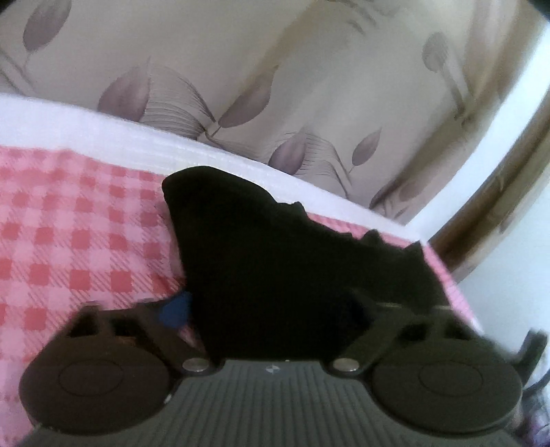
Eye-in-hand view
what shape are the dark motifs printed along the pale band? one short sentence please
they're leaf-shaped, like ovals that taper at the ends.
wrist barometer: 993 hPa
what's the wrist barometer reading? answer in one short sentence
the wrist barometer reads 993 hPa.
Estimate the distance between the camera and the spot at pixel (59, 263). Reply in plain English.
Maybe 0.104 metres.
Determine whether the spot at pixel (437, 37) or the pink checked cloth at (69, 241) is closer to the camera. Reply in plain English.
The pink checked cloth at (69, 241) is the nearer one.
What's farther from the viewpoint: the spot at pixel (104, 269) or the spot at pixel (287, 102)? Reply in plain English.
The spot at pixel (287, 102), it's more distant.
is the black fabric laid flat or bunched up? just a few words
bunched up in a heap
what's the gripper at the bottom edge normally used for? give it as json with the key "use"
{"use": "grasping and holding objects"}
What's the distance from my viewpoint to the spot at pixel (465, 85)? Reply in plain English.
I'd estimate 0.357 metres.
